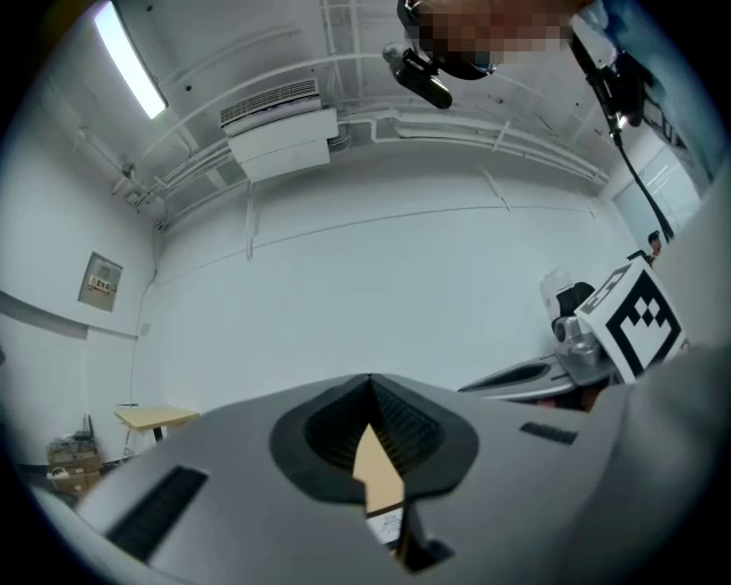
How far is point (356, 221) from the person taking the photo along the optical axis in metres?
1.396

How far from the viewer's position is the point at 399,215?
140.7 centimetres

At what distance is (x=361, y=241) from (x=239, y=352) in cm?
126.4

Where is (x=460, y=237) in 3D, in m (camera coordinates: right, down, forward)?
(0.793, -0.466, 1.326)

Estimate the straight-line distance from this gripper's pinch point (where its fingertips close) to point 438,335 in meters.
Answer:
1.098

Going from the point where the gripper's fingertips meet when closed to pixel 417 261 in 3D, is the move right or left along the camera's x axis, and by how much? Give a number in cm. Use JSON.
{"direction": "right", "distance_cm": 36.9}

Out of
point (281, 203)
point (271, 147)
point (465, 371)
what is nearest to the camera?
point (465, 371)

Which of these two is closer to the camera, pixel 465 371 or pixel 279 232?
pixel 465 371

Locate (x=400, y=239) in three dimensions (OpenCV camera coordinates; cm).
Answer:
(26.2, -41.9, 132.7)

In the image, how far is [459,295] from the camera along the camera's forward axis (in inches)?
45.75

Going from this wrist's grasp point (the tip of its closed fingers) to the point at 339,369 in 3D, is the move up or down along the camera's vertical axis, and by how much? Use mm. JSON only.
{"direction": "down", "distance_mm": 440}

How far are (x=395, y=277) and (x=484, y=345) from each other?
2.628 feet

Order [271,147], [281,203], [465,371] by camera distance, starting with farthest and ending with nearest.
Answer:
1. [281,203]
2. [271,147]
3. [465,371]

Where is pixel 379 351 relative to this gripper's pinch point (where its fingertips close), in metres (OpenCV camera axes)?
(0.071, 0.326, 0.950)

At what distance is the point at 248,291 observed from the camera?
1.219 meters

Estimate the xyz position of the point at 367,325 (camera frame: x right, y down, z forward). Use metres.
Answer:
(-0.001, 0.219, 1.119)

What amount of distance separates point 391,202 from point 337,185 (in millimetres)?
585

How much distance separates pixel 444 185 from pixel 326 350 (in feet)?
6.217

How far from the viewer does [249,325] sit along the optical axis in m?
1.134

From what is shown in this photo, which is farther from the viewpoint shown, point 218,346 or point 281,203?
point 281,203

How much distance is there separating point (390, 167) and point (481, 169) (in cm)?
120.2

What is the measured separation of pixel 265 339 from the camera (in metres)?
1.098

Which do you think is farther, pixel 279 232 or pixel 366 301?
pixel 279 232

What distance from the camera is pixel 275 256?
1313 mm

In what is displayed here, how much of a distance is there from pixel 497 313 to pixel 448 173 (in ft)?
5.238

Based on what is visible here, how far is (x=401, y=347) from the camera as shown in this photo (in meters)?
1.061

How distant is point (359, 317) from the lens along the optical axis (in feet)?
3.732
